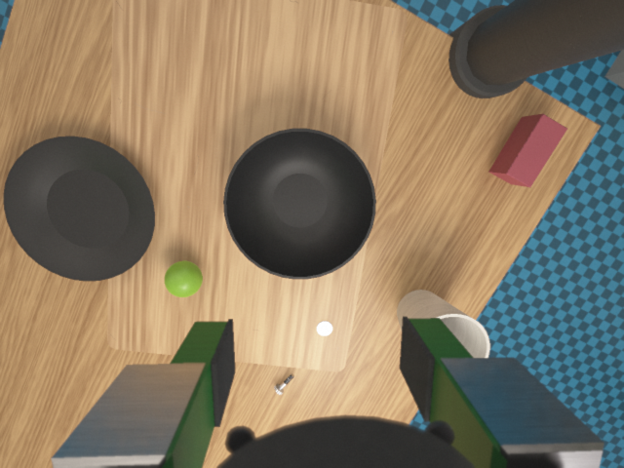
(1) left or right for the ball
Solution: left
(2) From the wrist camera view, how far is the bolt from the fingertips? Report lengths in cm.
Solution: 38.5
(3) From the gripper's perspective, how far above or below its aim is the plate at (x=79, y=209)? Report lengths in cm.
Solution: 0.3 up
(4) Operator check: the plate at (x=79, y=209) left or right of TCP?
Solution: left
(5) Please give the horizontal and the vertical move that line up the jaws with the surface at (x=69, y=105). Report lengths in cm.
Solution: 25.7 to the left, 11.7 up
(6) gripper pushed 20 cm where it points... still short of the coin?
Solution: yes
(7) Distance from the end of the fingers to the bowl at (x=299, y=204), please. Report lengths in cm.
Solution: 30.7
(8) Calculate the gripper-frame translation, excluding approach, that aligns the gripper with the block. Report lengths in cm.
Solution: 24.2 to the right, 7.0 up
